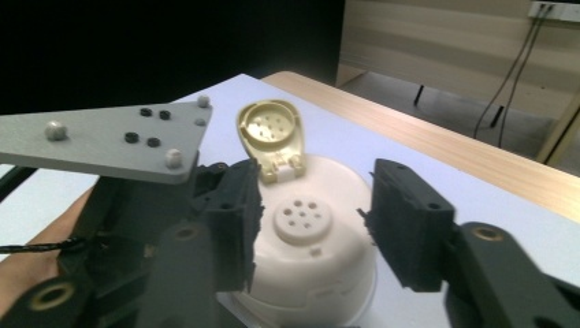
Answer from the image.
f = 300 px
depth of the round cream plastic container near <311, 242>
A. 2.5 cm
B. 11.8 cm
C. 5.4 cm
B. 11.8 cm
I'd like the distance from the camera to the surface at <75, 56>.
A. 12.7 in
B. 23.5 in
B. 23.5 in
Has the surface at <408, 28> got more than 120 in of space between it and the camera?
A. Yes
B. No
B. No
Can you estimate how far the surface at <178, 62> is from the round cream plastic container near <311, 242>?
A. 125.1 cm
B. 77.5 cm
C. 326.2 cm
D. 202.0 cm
B. 77.5 cm
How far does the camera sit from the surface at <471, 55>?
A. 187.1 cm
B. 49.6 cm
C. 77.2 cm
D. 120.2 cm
D. 120.2 cm
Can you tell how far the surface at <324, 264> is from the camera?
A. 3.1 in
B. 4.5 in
B. 4.5 in
